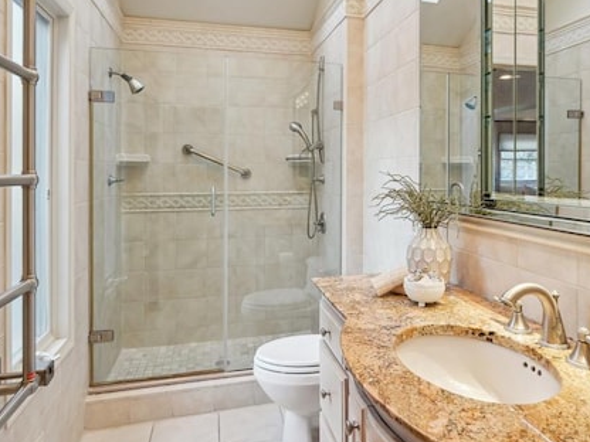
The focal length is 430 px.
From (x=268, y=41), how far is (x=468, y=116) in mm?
2185

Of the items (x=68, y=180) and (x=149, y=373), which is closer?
(x=68, y=180)

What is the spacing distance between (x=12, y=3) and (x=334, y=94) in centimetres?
170

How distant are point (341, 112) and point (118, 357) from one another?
202cm

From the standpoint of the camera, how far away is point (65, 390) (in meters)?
2.09

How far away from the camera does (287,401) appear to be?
6.61ft

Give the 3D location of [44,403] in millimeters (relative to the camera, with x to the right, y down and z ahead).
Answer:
(-963, 703, 1818)

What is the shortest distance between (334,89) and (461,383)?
6.54 ft

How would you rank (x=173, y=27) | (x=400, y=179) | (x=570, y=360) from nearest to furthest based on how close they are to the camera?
(x=570, y=360)
(x=400, y=179)
(x=173, y=27)

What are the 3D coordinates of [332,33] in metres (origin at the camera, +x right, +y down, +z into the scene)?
(0.25, -1.25, 2.77)

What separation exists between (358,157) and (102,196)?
4.97 feet

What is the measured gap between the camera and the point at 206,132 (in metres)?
2.97

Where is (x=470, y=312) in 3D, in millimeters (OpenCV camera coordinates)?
(544, 281, 1303)

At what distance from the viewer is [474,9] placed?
150 cm

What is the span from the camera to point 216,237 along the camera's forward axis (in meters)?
3.05

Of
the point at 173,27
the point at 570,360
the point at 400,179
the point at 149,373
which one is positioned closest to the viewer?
the point at 570,360

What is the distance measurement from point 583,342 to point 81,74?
7.85ft

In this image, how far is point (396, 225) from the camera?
6.91 ft

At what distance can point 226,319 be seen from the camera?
2968 millimetres

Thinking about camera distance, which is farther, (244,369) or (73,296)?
(244,369)

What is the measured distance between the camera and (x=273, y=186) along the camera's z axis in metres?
3.09

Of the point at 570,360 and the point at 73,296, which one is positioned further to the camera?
the point at 73,296

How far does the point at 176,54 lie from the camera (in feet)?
9.43
